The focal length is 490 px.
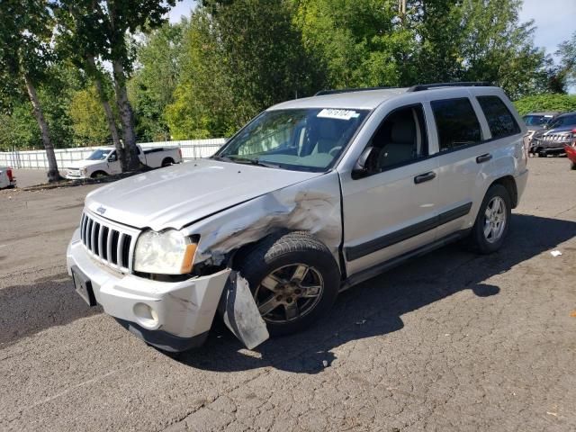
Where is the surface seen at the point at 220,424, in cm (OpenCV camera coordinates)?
(-38, 118, 275)

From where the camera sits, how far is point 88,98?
51125mm

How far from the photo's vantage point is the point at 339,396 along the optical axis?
296 centimetres

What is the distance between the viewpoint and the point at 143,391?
3102 mm

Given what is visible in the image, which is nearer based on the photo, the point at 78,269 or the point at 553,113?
the point at 78,269

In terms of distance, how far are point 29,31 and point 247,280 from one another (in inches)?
650

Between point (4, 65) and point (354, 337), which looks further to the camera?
point (4, 65)

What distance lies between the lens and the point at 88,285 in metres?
3.40

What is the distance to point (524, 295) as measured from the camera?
174 inches

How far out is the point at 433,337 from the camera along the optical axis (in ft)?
12.0

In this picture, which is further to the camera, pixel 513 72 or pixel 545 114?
pixel 513 72

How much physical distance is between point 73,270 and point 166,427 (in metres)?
1.59

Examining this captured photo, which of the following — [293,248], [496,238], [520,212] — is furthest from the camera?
[520,212]

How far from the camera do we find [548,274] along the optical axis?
4922 mm

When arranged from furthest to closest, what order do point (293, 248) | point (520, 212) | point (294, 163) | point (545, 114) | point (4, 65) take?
1. point (545, 114)
2. point (4, 65)
3. point (520, 212)
4. point (294, 163)
5. point (293, 248)

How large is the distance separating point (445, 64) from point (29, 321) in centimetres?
3334

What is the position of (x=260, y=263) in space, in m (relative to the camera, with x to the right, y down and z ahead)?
(-0.18, 0.32, 3.28)

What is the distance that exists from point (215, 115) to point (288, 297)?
26.8 m

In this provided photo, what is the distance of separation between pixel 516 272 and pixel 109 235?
3.97m

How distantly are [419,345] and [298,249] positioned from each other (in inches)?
45.4

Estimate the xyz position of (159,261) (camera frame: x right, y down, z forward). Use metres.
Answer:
(-0.81, 0.29, 3.08)

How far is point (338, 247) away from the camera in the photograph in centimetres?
382

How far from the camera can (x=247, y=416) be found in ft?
9.23
